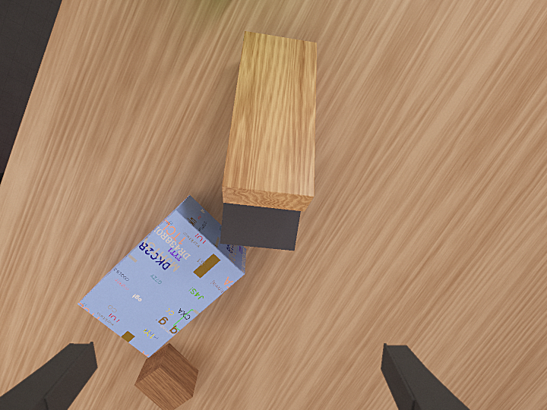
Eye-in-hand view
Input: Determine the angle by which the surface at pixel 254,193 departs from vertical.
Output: Around 38°.
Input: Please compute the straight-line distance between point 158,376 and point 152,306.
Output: Around 14.1cm.
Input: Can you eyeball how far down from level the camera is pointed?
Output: Around 74°.
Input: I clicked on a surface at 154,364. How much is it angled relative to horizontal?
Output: Around 90°.
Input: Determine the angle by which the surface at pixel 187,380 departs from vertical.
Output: Around 0°.
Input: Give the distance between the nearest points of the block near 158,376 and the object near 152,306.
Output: Around 4.2cm.
